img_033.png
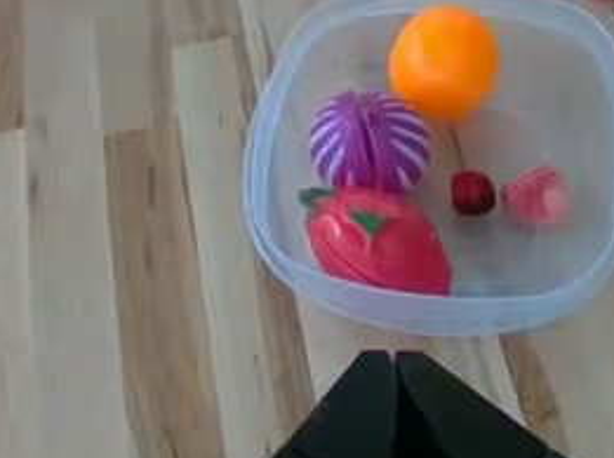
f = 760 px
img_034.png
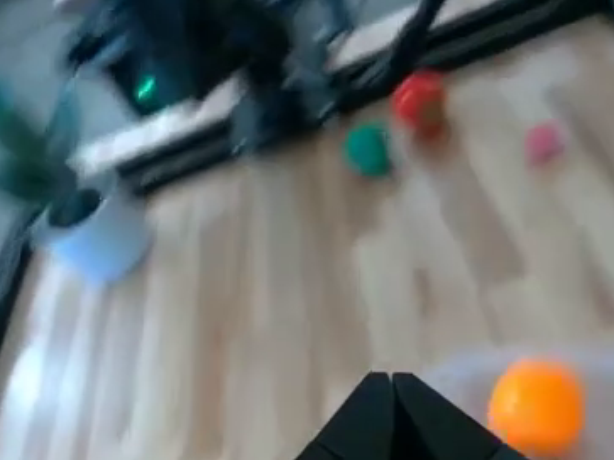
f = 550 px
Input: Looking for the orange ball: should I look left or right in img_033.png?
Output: right
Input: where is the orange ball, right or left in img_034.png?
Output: right
